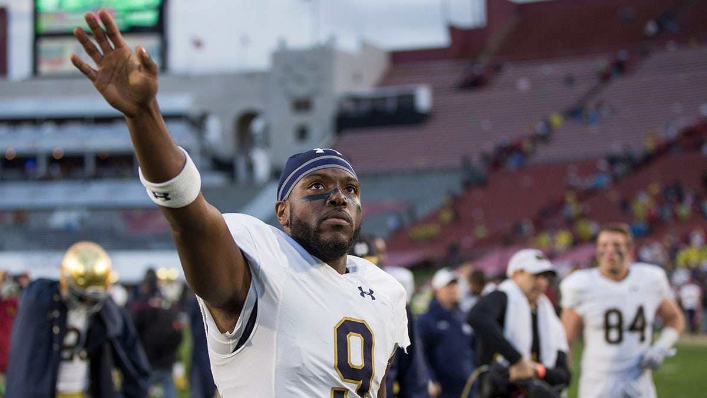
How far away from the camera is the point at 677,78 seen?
74.9 metres

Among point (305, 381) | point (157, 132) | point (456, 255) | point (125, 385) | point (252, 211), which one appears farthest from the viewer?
point (252, 211)

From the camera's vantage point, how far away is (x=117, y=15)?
79375 millimetres

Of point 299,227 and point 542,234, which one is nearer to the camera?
point 299,227

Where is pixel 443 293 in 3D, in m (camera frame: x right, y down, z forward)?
(0.78, 0.82, 16.12)

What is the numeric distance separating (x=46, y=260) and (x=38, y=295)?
195 ft

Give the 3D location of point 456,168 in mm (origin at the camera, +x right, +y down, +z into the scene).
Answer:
(4169, -1212, 74750)

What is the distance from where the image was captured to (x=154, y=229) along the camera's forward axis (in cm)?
7875

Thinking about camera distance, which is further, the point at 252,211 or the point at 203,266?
the point at 252,211

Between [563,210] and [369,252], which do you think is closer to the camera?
[369,252]

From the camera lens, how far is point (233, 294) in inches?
214

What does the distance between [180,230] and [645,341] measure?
28.7 feet

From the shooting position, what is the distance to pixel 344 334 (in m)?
5.92

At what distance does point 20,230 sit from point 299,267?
75141mm

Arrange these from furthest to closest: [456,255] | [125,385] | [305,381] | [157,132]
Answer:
[456,255]
[125,385]
[305,381]
[157,132]

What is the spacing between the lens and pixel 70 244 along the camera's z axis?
246 ft

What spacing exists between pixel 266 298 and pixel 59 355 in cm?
620

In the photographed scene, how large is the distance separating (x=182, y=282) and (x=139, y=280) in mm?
21313

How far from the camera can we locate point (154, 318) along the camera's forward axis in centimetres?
2114

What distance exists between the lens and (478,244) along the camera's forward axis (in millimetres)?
61781

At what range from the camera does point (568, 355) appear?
12.0 m

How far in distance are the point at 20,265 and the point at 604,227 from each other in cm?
5707

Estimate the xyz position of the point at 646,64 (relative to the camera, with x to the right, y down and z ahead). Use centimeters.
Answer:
(1250, -574, 7925)
